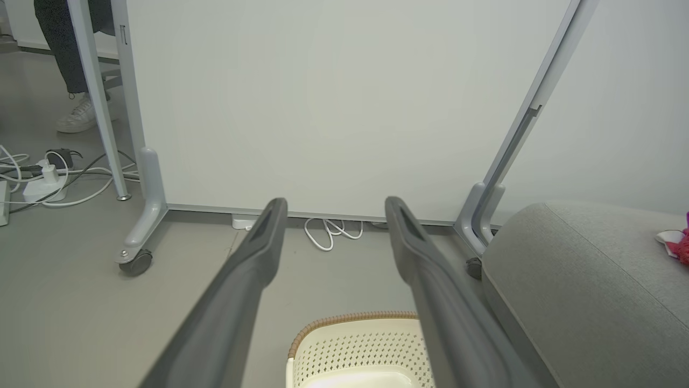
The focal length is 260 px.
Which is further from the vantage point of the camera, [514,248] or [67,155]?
[67,155]

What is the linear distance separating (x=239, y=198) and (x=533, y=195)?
38.19 inches

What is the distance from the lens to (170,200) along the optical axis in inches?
28.22

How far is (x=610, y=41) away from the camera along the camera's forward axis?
642 mm

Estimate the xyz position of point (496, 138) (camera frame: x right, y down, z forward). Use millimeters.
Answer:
(444, -143, 760)

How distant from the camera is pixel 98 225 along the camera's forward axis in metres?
0.707

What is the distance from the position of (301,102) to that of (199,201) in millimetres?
405

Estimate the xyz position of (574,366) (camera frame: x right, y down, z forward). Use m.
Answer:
(0.387, 0.301, 0.416)

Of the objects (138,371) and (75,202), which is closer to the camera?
(138,371)

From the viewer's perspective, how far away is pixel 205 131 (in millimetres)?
633

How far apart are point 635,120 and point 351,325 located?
3.476 ft

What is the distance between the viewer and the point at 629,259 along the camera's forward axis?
41.0 centimetres

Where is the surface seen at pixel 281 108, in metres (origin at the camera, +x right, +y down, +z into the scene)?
(-0.152, -0.189, 0.631)

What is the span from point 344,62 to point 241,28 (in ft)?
0.749

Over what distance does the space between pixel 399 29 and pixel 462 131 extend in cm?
32.7

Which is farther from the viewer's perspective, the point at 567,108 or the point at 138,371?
the point at 567,108

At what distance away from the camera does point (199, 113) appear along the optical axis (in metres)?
0.610

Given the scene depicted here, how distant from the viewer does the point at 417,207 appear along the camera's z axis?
2.804 feet

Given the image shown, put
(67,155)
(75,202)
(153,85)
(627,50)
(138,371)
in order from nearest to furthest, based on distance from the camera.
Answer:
(138,371)
(153,85)
(627,50)
(75,202)
(67,155)

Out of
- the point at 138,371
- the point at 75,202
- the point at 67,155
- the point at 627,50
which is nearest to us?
the point at 138,371

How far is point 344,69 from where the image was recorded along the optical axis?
60.6 cm

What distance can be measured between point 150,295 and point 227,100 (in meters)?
0.472

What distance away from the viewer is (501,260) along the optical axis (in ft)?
2.039
